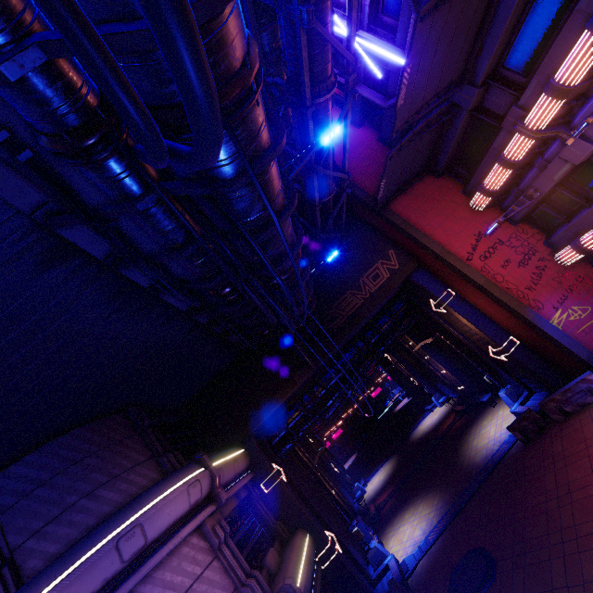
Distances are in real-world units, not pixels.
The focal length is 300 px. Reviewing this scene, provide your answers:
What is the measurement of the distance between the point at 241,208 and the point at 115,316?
501 centimetres

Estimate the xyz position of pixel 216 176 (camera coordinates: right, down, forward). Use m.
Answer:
(-1.20, -1.79, 4.43)

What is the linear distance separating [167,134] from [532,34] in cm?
1394

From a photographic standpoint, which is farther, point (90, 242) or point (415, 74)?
point (415, 74)

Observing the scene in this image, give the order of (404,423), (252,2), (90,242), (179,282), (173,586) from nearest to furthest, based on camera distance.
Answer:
(90,242) → (179,282) → (173,586) → (252,2) → (404,423)

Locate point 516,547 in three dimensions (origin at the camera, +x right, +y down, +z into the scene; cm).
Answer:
(736, 839, 992)

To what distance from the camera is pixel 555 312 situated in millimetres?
13562

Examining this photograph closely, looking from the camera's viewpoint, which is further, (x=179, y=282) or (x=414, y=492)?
(x=414, y=492)

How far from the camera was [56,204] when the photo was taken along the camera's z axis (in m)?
4.66

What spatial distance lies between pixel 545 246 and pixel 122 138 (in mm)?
18175

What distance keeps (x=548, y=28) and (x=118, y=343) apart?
17147mm

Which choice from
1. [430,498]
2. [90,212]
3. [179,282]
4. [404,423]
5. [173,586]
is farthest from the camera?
[404,423]

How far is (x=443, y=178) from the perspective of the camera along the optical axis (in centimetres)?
1673

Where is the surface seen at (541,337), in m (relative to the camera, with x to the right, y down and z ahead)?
(11.53, 1.94, 13.95)

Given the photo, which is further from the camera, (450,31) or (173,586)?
(450,31)

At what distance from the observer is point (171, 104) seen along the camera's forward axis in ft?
11.0

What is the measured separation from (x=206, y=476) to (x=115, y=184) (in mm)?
9638

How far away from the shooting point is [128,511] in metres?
7.89

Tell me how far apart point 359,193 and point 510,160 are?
23.0ft

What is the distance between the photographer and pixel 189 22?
1263 mm

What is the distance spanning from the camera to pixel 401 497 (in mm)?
20359

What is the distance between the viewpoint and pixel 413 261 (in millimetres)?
17078

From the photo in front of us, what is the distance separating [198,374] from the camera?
1430 centimetres
